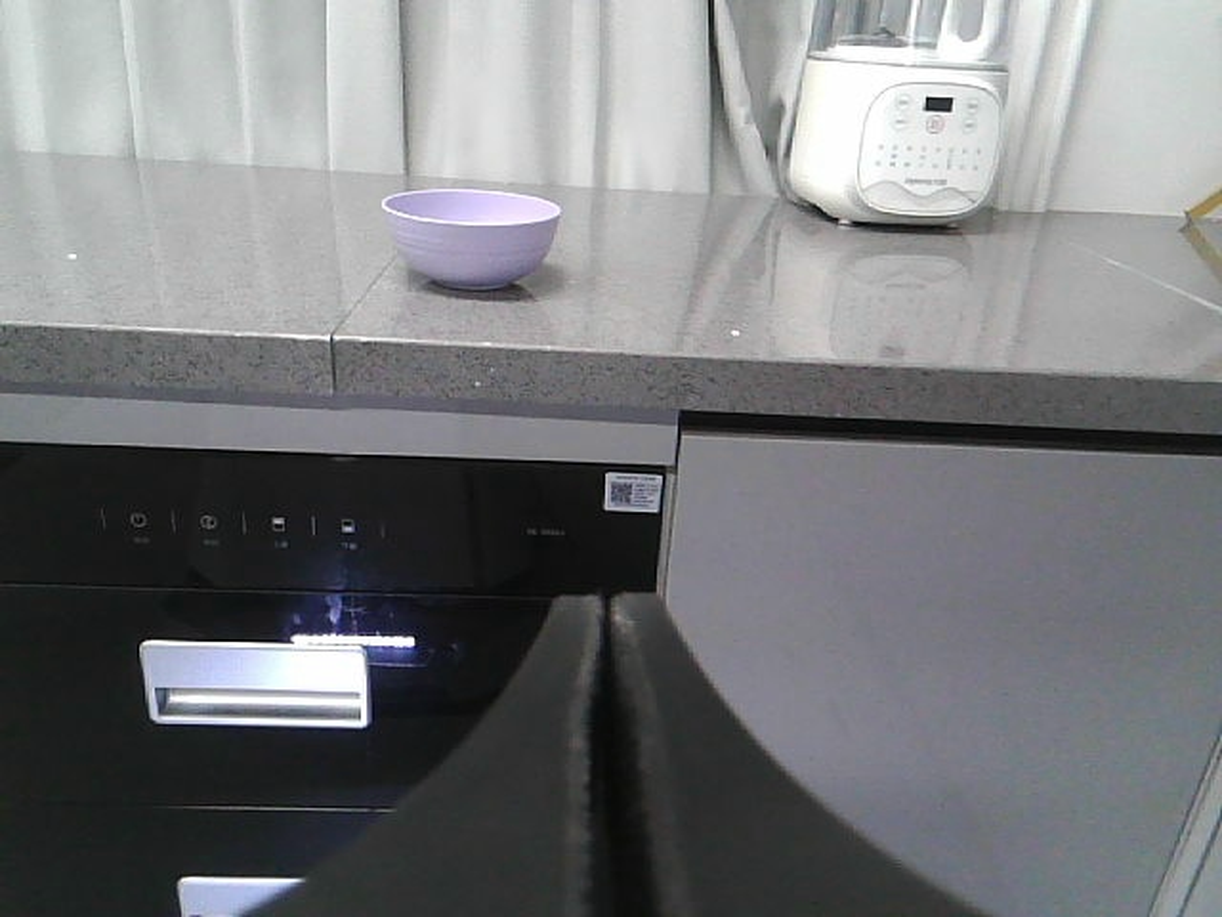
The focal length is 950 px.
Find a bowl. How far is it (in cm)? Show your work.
Pixel: (468, 237)
Edge pixels: (394, 239), (552, 239)
Size in the image = 552 - 394 = 158 px
Physical size: about 11.3 cm
Depth = focal length * physical size / size in the image = 950 * 11.3 / 158 = 67.9 cm
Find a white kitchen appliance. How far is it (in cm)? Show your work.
Pixel: (898, 128)
Edge pixels: (797, 111), (1001, 111)
Size in the image = 1001 - 797 = 204 px
Physical size: about 21.5 cm
Depth = focal length * physical size / size in the image = 950 * 21.5 / 204 = 100.1 cm
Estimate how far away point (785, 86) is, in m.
1.171
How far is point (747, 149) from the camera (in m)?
1.176
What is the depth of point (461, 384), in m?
0.605
